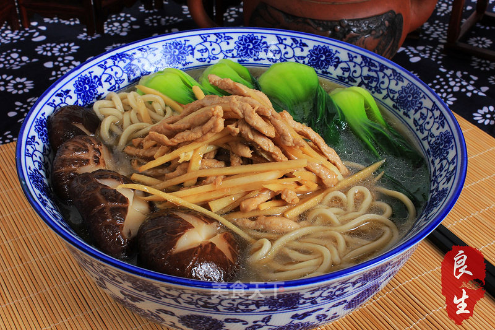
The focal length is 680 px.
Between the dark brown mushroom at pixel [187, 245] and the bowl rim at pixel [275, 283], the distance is 0.048 m.
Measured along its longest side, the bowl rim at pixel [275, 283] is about 0.175 m.
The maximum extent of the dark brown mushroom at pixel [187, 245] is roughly 0.044 m.
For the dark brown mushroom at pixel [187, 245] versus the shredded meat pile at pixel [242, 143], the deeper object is the shredded meat pile.
